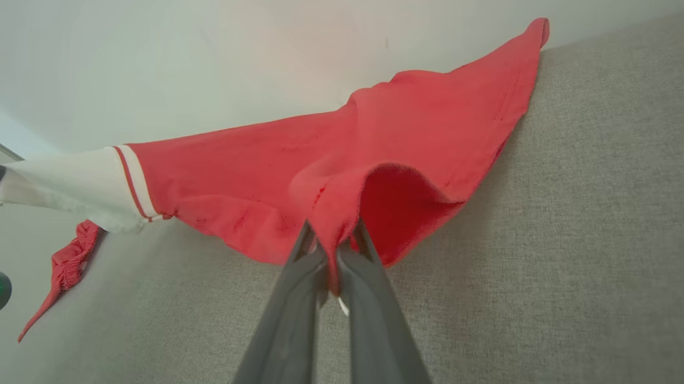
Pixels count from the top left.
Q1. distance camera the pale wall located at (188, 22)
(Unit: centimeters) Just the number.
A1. 50.8

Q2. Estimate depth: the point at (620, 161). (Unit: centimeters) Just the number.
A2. 18.3

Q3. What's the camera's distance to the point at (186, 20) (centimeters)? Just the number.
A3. 50.5

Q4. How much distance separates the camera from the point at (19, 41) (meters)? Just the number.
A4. 0.667

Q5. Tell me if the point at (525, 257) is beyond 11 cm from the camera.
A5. yes

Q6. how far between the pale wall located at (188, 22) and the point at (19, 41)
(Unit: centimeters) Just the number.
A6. 47.7

